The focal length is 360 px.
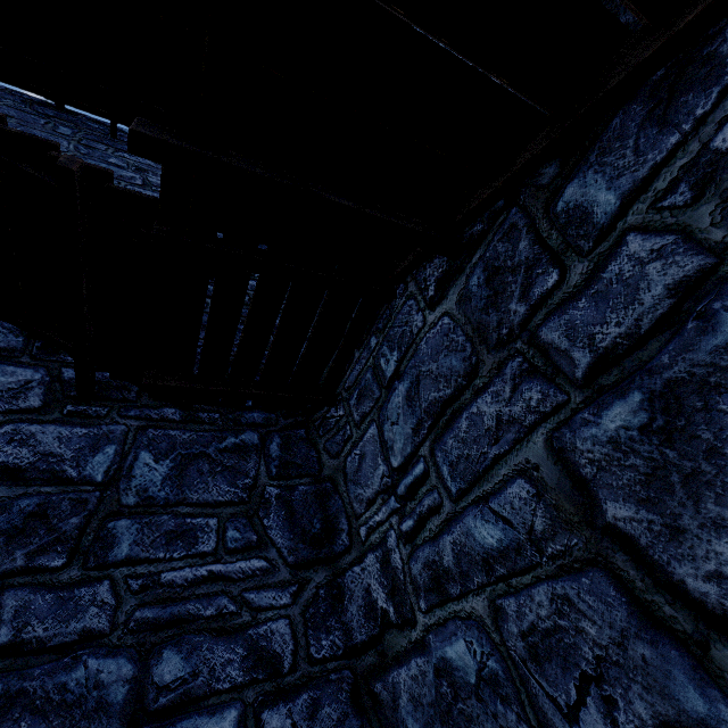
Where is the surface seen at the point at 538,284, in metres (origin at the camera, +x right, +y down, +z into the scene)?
(0.84, -0.38, 1.76)

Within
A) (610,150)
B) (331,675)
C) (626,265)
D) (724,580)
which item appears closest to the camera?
(724,580)

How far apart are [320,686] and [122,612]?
4.72 feet

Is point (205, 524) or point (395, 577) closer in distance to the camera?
point (395, 577)

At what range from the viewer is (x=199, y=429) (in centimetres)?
360

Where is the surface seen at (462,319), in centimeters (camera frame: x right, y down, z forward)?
(60, -27, 221)

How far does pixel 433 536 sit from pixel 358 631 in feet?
3.79

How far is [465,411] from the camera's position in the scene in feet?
6.85

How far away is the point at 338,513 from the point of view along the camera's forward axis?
3268mm

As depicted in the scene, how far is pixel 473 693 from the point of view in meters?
1.79

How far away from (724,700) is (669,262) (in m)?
1.34

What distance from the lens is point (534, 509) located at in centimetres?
163

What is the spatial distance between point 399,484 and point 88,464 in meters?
2.54

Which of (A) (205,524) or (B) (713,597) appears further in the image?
(A) (205,524)

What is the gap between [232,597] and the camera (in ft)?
8.94

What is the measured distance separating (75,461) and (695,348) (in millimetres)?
3939

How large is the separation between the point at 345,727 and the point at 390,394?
2234mm

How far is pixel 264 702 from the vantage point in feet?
7.84

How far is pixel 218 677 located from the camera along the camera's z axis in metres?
2.38

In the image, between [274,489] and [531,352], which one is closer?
[531,352]

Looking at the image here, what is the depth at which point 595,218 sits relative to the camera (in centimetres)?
155

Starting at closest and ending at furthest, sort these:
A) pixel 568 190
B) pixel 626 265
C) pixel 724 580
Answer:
pixel 724 580
pixel 626 265
pixel 568 190

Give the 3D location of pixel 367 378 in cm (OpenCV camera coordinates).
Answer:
(4, 13, 321)
